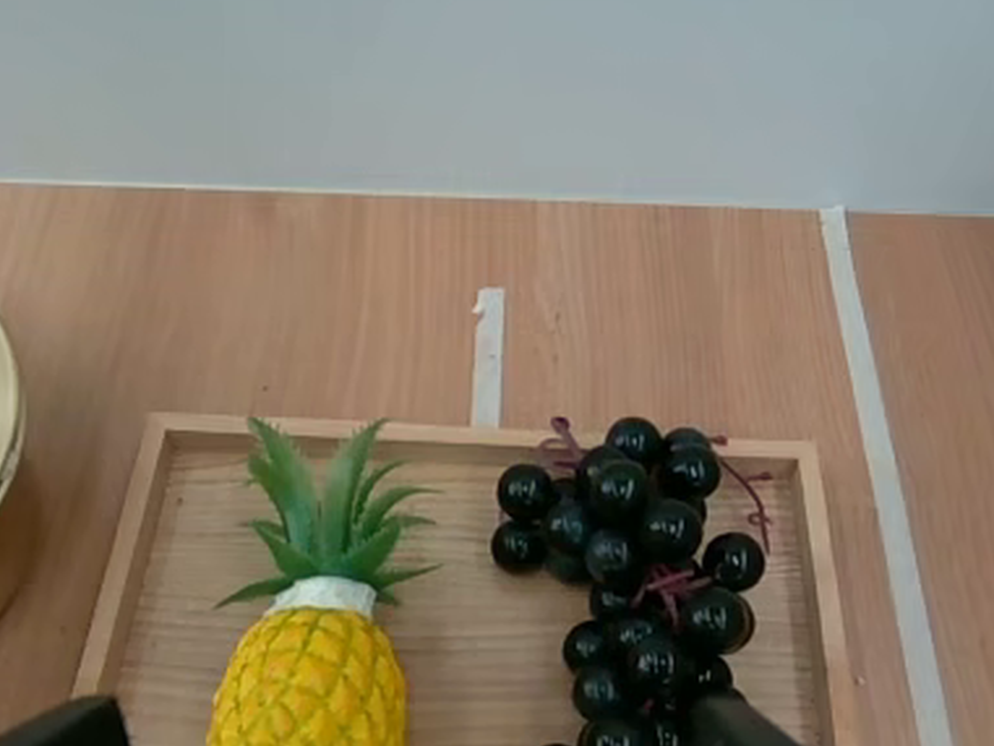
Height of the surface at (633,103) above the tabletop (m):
0.057
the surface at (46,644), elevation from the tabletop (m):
0.000
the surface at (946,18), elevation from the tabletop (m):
0.104
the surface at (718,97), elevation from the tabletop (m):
0.062
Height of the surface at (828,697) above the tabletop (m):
0.022
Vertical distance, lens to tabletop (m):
0.351
